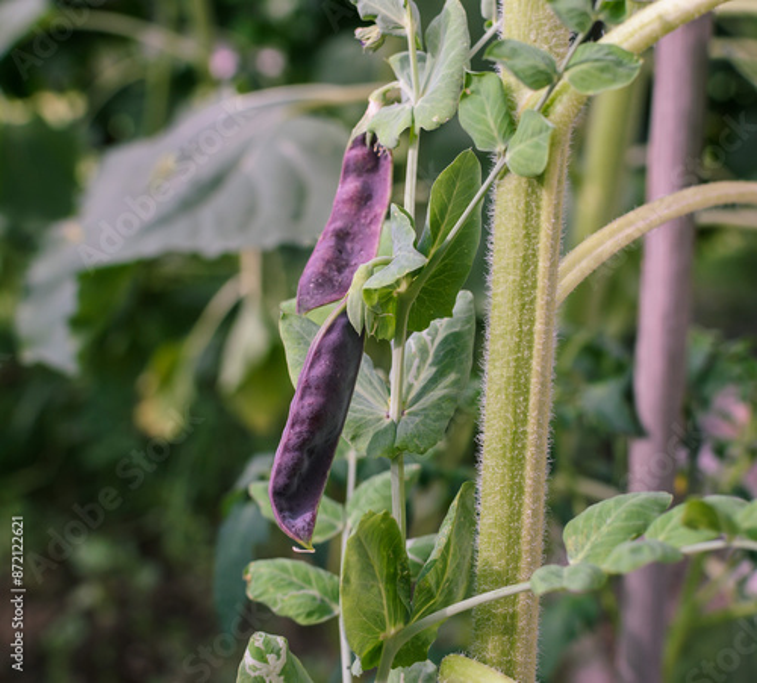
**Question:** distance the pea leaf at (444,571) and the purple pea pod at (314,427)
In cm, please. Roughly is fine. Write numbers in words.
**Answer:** six centimetres

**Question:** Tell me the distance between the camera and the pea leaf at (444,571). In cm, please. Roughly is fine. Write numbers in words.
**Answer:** thirty-nine centimetres

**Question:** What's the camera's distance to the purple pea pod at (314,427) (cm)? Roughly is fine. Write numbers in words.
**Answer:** thirty-seven centimetres

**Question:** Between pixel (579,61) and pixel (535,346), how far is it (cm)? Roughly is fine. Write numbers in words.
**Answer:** nine centimetres

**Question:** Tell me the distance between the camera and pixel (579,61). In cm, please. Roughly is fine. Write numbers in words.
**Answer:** thirty-six centimetres

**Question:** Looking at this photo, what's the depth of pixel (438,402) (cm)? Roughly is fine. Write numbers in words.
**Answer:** forty-one centimetres

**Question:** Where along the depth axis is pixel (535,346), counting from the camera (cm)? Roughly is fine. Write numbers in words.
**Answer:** thirty-nine centimetres

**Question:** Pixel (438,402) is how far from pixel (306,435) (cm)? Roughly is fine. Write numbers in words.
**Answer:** six centimetres

